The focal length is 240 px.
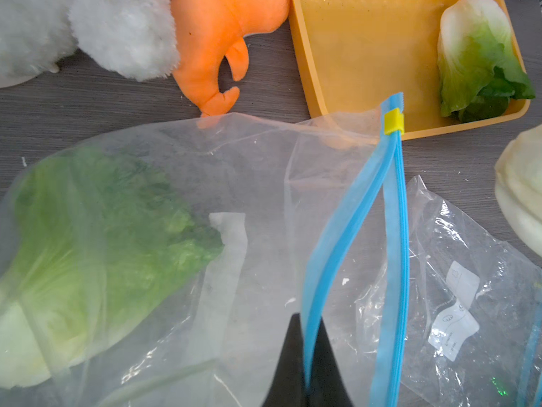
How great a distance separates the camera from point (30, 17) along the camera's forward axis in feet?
0.679

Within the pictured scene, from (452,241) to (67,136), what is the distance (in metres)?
0.495

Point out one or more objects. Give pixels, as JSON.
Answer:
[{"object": "bagged cabbage", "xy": [101, 227]}, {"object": "yellow slider", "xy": [393, 121]}, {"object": "zip bag", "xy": [249, 194]}]

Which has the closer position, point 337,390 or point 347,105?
point 337,390

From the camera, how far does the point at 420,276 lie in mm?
314

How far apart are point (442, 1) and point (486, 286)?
1.448 feet

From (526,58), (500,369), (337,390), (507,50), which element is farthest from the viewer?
(526,58)

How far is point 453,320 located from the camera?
31.2 cm

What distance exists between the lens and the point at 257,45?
0.318m

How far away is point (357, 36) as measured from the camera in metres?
0.335

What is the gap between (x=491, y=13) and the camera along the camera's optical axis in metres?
0.283

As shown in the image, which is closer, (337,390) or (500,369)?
(337,390)

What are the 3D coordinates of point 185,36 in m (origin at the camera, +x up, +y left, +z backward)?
(0.153, 0.082, -0.240)

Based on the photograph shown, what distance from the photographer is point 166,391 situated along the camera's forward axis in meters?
0.258

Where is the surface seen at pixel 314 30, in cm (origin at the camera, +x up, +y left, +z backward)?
(23.1, -6.3, -32.5)

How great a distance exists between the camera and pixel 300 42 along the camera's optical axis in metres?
0.262

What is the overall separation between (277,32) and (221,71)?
102mm

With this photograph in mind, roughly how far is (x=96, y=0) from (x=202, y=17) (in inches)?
3.62
